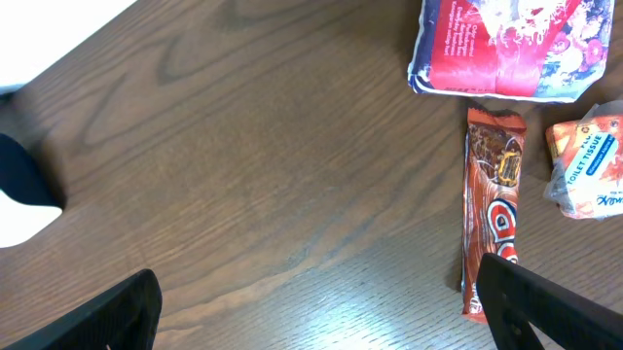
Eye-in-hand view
### Should an alarm that triggers when the red wrapper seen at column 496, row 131 is right of the gripper in the camera view stay silent?
a: yes b: no
b: no

### If you counted objects on each side of the photo's vertical midline, which side's count, left or right, would include the red wrapper?
a: right b: left
a: right

### Would pulling the pink-purple pack to the left bring it closer to the centre of the photo?
a: yes b: no
a: yes

### Would a line sliding down from the top of the photo reach the pink-purple pack before the red wrapper?
a: yes b: no
a: yes

